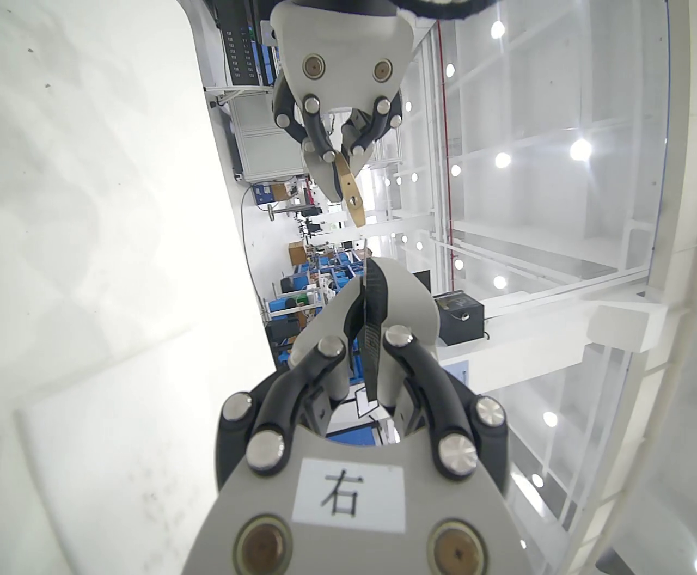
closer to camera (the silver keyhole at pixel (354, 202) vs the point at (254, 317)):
the silver keyhole at pixel (354, 202)
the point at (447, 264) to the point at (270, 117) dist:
4.29 meters
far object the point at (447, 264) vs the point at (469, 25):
the point at (447, 264)
